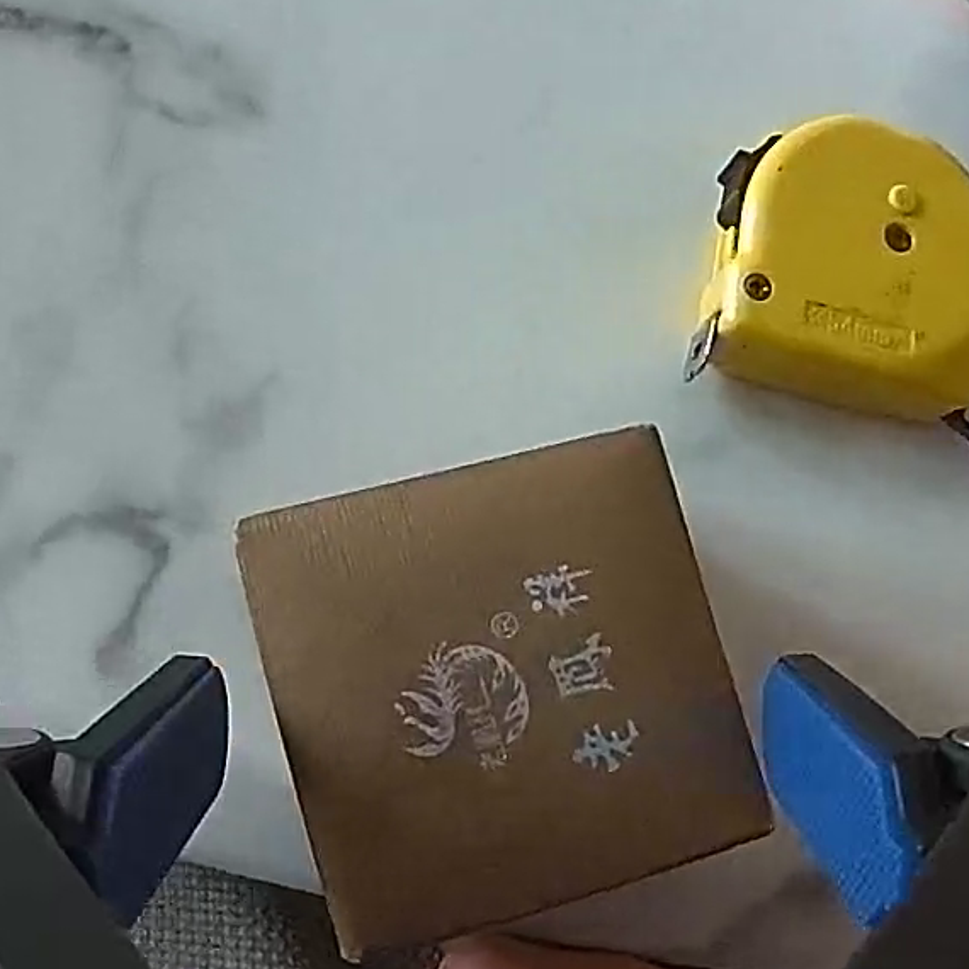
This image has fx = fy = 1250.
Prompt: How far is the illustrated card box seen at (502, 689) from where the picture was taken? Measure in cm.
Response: Its depth is about 13.3 centimeters.

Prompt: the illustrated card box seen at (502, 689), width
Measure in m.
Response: Looks like 0.050 meters.

